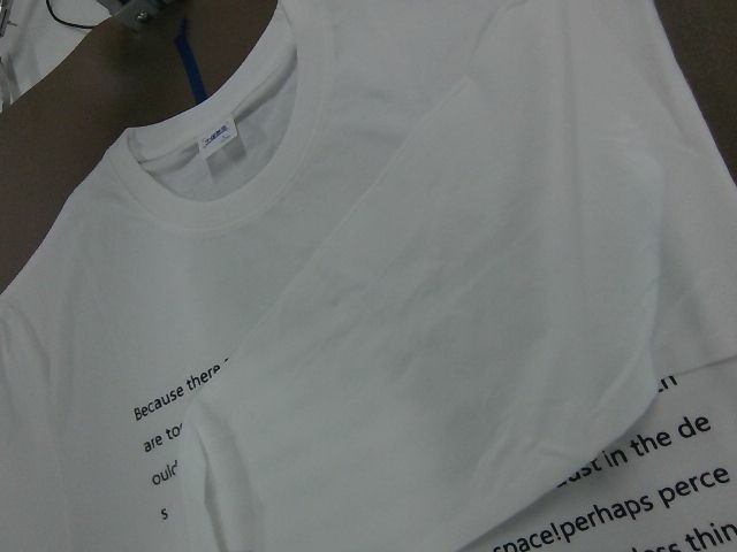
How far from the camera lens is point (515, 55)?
0.974 ft

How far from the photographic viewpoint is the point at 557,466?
262 mm

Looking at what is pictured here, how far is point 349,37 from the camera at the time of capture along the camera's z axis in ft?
1.12

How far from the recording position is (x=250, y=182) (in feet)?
1.18

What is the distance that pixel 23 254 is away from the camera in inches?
17.21

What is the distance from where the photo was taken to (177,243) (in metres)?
0.38

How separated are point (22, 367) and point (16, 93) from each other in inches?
14.92

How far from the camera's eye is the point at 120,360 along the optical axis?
383 mm

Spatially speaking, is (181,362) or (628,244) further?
(181,362)

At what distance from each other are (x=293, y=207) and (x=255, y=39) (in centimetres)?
12.8

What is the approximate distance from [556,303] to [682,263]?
0.194 ft

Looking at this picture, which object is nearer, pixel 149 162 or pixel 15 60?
pixel 149 162

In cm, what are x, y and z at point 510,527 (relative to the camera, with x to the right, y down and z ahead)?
(7.1, 12.8, 26.9)

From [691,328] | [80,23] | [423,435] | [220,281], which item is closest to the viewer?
[691,328]

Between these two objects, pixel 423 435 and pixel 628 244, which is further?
pixel 423 435

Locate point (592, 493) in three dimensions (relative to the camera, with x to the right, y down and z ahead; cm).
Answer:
(10.7, 10.6, 25.7)

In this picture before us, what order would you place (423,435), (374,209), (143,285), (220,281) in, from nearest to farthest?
(423,435) < (374,209) < (220,281) < (143,285)

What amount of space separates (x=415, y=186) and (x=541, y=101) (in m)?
0.08

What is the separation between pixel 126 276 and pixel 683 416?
361 millimetres

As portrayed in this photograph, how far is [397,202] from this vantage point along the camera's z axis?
0.32 meters

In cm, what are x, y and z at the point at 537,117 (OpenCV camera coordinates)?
(9.0, -8.5, 28.7)

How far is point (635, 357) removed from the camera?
25.3 cm

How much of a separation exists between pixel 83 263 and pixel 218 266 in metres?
0.13
